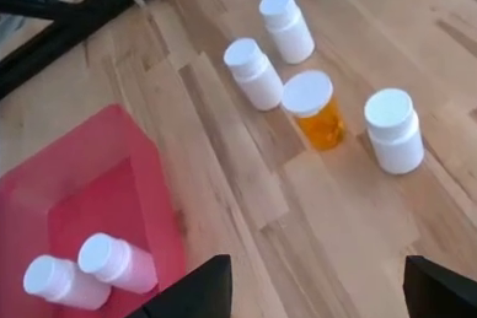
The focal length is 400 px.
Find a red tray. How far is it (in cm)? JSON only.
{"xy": [86, 188], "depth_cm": 49.6}
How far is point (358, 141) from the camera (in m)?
0.378
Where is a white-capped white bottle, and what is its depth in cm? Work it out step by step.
Pixel: (256, 76)
Edges: (234, 42), (275, 107)
Apparent size = √((275 - 234)² + (107 - 42)²) = 77 px
Actual size ≈ 7.7 cm
Depth = focal length × actual size / apparent size = 400 × 7.7 / 77 = 40.0 cm
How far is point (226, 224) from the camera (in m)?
0.394
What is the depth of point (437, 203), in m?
0.325
